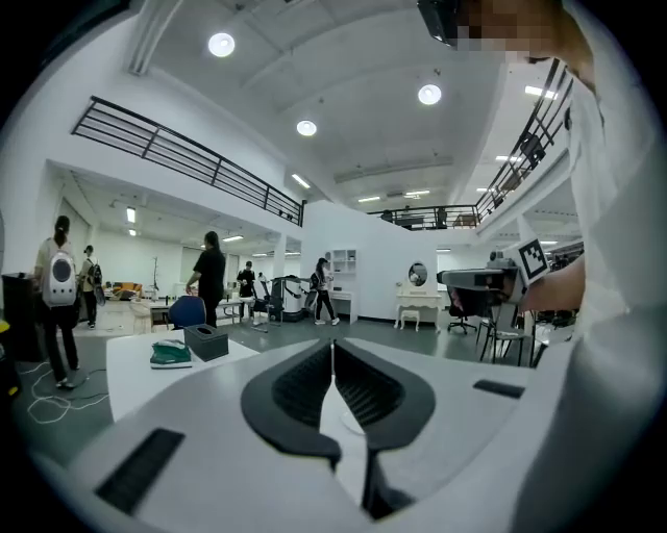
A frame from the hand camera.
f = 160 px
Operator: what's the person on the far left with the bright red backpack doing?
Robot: the backpack is white, not red, and they seem to be walking
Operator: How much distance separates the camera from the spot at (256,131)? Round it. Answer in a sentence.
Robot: The camera is separated from the spot at (256,131) by 3.2 m.
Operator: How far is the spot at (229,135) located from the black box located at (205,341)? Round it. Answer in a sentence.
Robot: The 3D distance between the spot at (229,135) and the black box located at (205,341) comes to 4.5 m.
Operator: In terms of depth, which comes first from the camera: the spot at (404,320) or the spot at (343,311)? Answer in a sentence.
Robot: Checking the spot at (404,320) against the spot at (343,311), the one with less depth is the spot at (404,320).
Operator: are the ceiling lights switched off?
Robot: no, they're on
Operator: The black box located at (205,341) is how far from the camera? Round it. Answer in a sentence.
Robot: Judging by eye, the black box located at (205,341) is 0.5 m from the camera.
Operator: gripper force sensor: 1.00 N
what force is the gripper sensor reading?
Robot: the gripper force sensor reads 1.00 N.
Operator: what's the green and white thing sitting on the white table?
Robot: looks like a clothes iron
